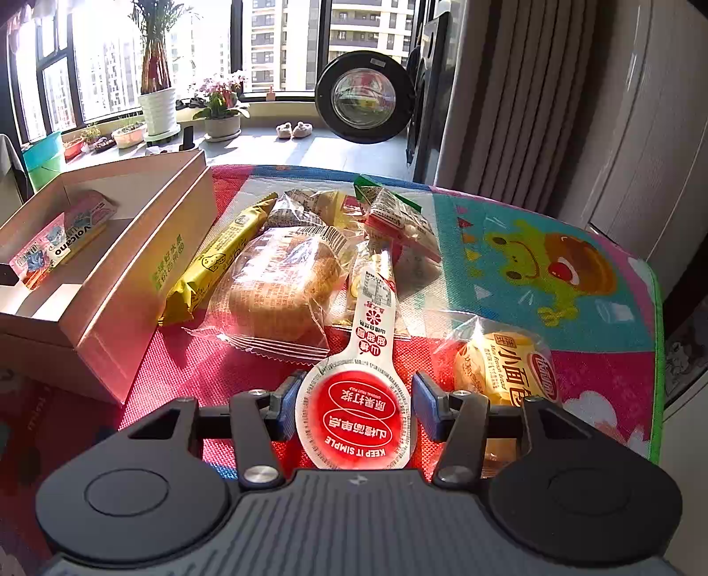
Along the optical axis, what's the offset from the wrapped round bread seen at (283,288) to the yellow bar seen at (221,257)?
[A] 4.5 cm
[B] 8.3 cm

A

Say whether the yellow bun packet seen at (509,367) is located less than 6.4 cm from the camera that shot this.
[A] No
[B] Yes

A

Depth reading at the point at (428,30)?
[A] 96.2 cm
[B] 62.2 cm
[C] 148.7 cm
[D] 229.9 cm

A

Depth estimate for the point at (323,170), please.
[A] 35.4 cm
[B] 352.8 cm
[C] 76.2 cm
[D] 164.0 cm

A

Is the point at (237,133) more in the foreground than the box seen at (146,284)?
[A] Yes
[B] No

B

